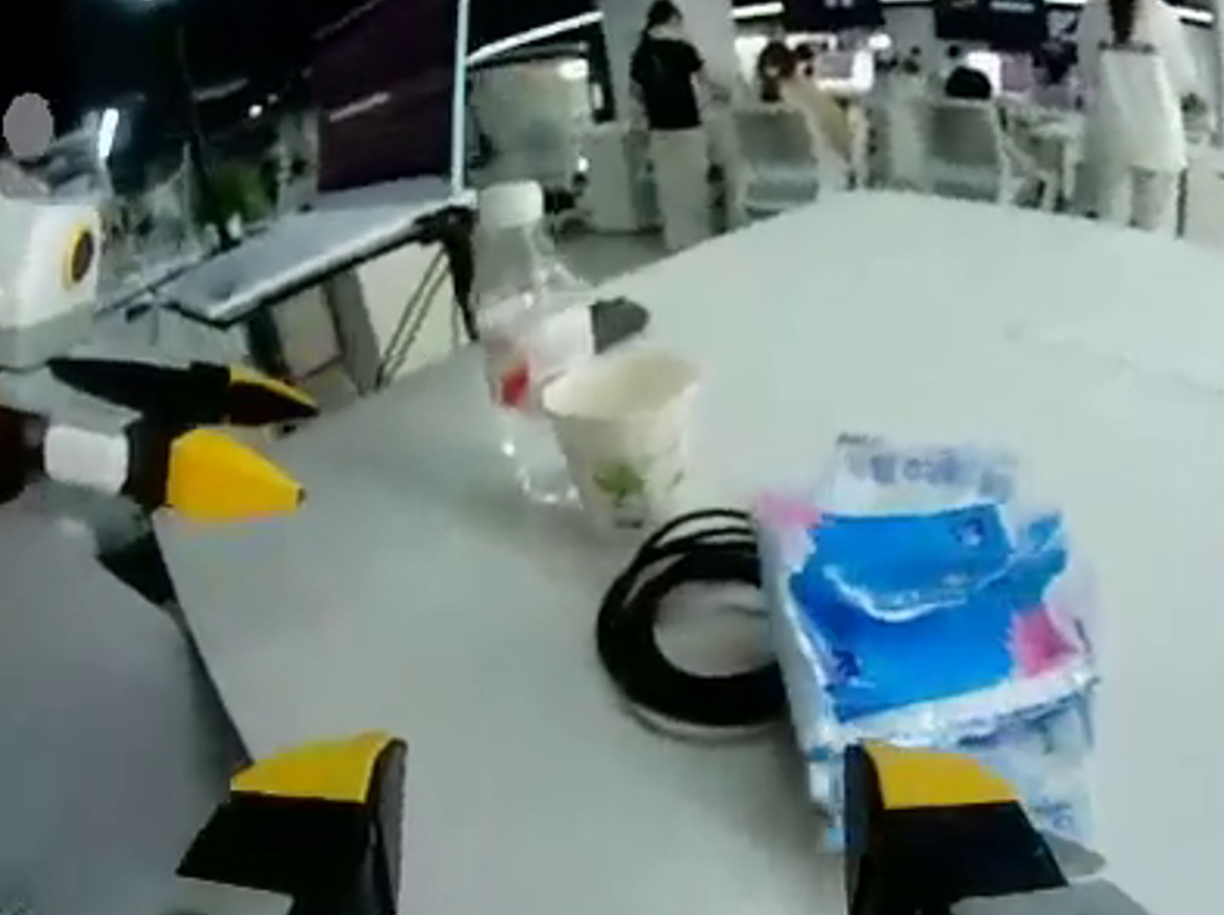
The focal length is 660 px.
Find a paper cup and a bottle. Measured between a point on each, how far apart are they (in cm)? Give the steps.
Paper cup: at (618, 459), depth ≈ 30.2 cm
Bottle: at (534, 319), depth ≈ 32.2 cm
Gap in the image plane ≈ 8.0 cm
Depth gap = 32.2 − 30.2 = 2.0 cm
Total distance = √(gap in the image plane² + depth gap²) = √(8.0² + 2.0²) = 8.2 cm
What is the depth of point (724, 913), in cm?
16.3
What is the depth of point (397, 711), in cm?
25.6
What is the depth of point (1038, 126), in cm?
244.2
